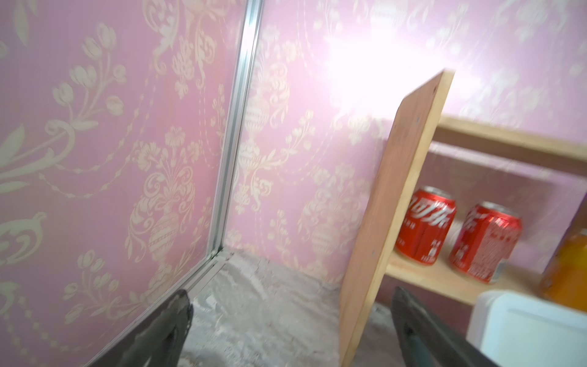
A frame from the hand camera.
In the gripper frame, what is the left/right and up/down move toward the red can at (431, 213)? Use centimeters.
Shift 21.8 cm right and 10.0 cm down.

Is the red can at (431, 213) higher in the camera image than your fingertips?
Yes.

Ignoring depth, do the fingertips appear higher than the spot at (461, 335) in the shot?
Yes.

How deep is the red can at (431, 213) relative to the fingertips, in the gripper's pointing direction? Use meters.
It's 0.202 m.

